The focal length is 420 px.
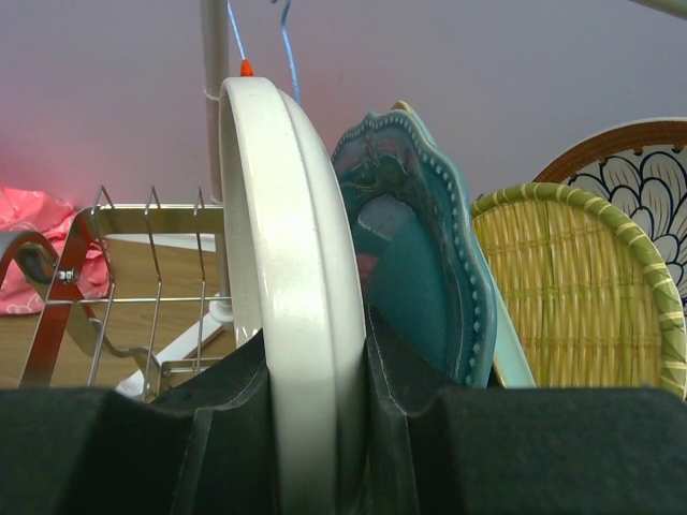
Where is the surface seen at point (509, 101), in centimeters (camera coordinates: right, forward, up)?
(21.0, 54.0, 20.4)

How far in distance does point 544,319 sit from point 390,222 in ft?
0.375

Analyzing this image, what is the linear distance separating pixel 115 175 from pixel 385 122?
0.618m

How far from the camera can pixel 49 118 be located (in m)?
0.578

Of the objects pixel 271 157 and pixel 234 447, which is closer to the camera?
pixel 234 447

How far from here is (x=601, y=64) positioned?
1.642 ft

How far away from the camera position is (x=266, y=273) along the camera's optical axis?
90 millimetres

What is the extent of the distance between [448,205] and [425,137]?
0.031 metres

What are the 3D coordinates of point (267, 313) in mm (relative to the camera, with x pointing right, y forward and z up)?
(-17, 89, -11)

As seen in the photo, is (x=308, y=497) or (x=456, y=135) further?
(x=456, y=135)

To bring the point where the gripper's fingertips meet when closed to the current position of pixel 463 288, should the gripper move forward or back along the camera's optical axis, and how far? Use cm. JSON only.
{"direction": "back", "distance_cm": 3.5}

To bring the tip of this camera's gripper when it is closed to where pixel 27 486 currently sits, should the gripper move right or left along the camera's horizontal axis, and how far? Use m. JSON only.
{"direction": "left", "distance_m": 0.017}

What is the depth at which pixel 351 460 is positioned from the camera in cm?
9.9

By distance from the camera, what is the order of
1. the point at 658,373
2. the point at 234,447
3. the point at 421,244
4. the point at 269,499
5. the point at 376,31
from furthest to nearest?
the point at 376,31 → the point at 658,373 → the point at 421,244 → the point at 269,499 → the point at 234,447

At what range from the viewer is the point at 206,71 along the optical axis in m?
0.341

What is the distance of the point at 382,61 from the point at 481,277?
46.6cm

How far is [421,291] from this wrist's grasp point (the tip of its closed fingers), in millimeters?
33

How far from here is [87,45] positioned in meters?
0.500

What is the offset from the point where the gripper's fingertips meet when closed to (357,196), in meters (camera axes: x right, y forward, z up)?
(0.012, 0.059, 0.051)

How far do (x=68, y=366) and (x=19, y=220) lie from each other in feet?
0.696

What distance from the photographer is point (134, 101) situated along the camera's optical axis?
55.7 cm

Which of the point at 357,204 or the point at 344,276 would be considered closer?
the point at 344,276

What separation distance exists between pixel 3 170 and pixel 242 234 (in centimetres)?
63.9

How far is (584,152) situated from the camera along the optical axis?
25.0cm

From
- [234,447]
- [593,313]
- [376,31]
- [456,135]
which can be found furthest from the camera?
[456,135]

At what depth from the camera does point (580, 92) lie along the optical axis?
52.8 cm

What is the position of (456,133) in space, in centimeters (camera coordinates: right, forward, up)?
(15.2, 57.8, 17.4)
